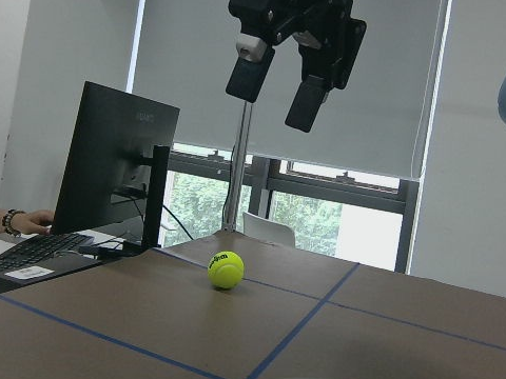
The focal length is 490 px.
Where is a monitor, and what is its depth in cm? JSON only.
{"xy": [114, 180], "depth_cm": 114.4}
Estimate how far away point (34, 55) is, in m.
2.136
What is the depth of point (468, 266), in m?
2.221
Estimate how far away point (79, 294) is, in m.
0.763
